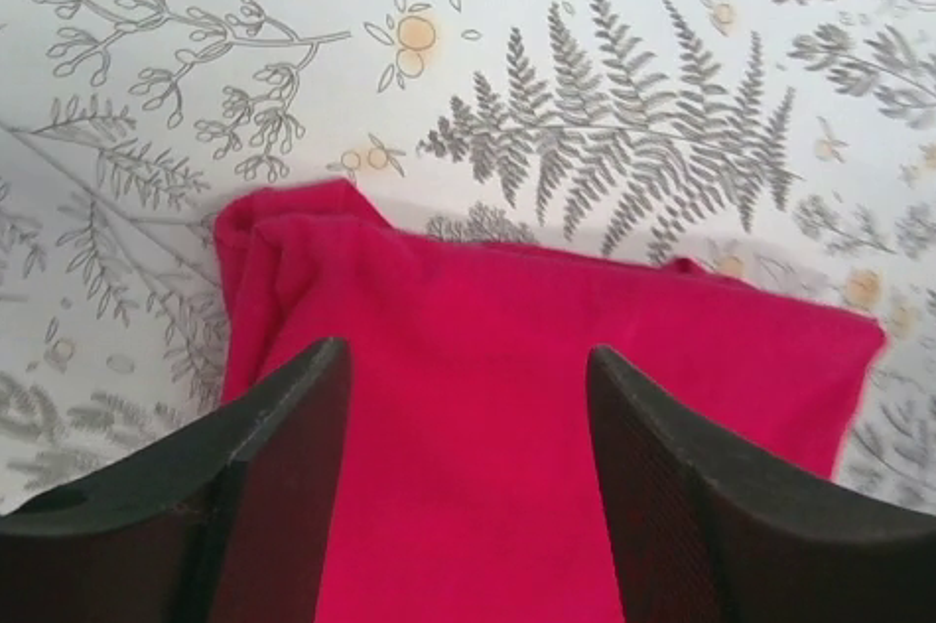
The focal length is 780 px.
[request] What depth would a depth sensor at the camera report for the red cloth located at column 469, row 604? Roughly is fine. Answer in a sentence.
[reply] I'd say 10 inches.
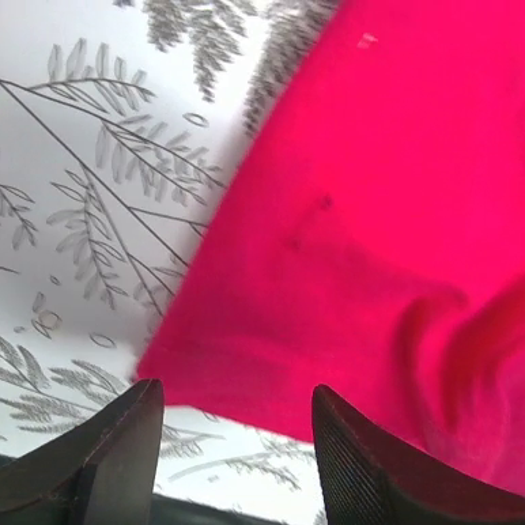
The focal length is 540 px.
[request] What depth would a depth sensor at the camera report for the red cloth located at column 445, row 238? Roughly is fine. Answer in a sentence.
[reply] I'd say 6 inches.
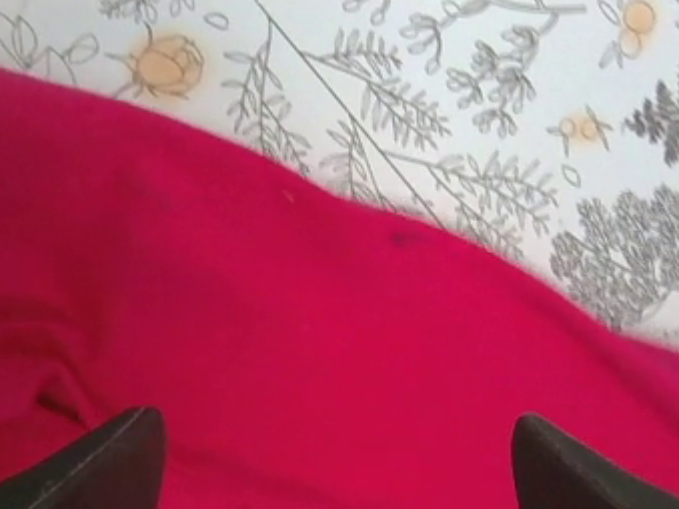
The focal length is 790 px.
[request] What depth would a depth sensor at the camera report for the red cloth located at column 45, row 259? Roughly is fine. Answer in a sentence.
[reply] I'd say 9 inches.
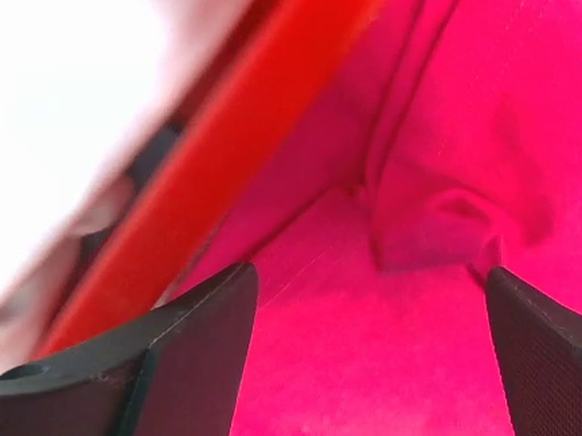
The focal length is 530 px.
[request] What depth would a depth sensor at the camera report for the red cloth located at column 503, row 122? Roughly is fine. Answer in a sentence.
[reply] I'd say 7 inches.
